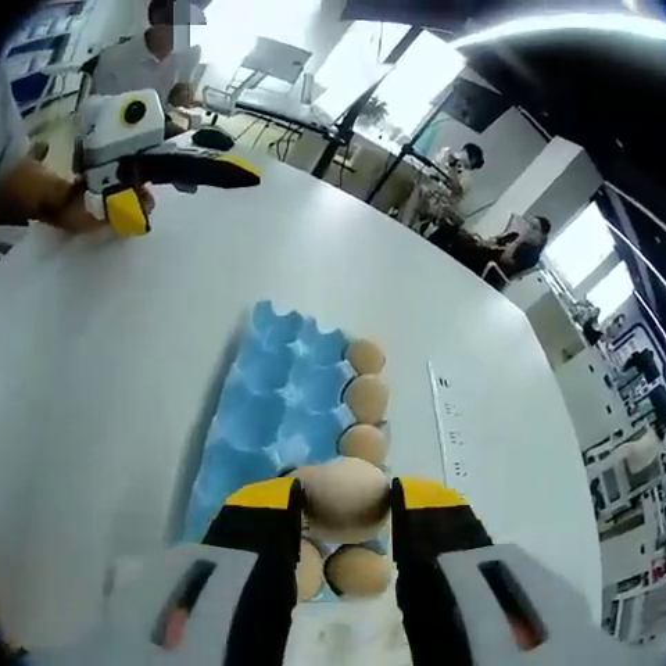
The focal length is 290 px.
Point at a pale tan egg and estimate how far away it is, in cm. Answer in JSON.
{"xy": [365, 396], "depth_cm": 24.5}
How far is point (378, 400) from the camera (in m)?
0.247
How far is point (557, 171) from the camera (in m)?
2.600
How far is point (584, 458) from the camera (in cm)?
146.4
